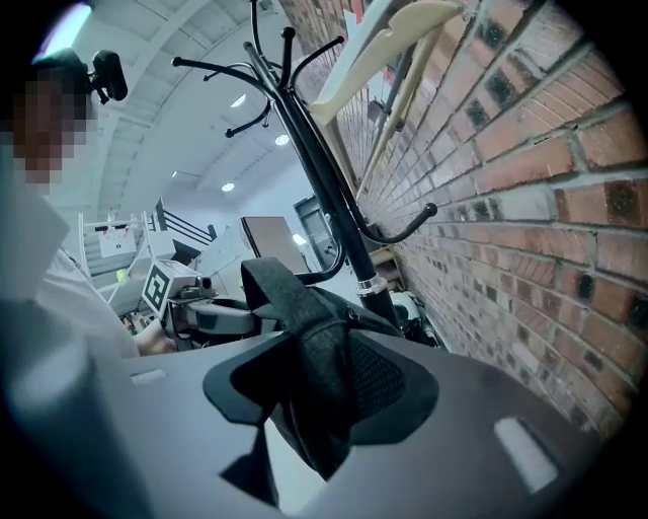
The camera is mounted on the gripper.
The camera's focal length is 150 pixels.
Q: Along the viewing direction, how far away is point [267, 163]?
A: 200.5 inches
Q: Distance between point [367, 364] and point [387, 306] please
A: 6.7 inches
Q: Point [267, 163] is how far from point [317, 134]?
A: 248.5 inches
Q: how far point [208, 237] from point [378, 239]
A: 216.8 inches
